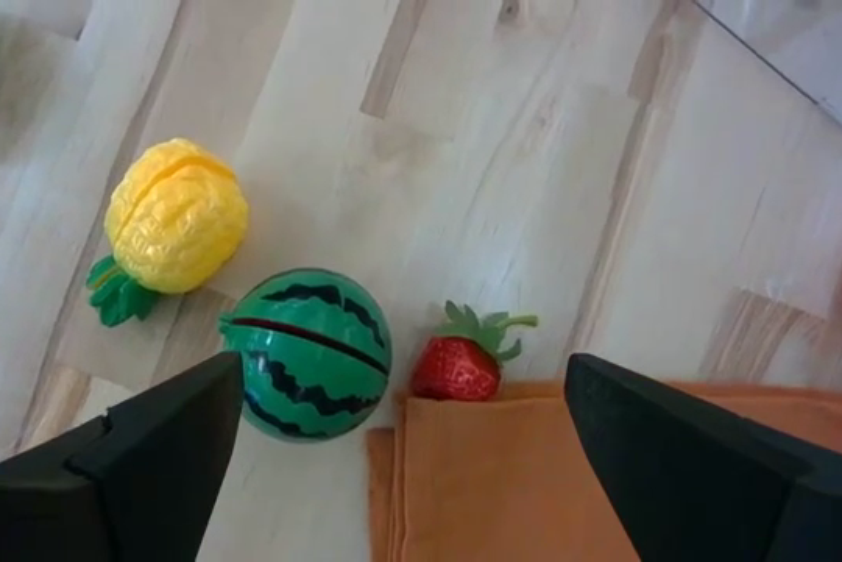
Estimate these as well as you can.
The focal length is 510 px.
Q1. Would moving the toy watermelon rightward in the camera view bring it horizontally closer to the yellow fruit at pixel <178, 219>?
(A) no (B) yes
A1. A

Q2. If this photo were flipped upside down, would the toy watermelon appear below the yellow fruit at pixel <178, 219>?
(A) no (B) yes
A2. A

Q3. Turning the camera which way, right or left, would succeed in moving the yellow fruit at pixel <178, 219> toward the centre of the frame?
(A) right (B) left
A3. B

Q4. To push the toy watermelon away from the small strawberry at pixel <459, 362>, should I put my hand on the right or left side of the toy watermelon, as seen from the camera?
(A) left (B) right
A4. B

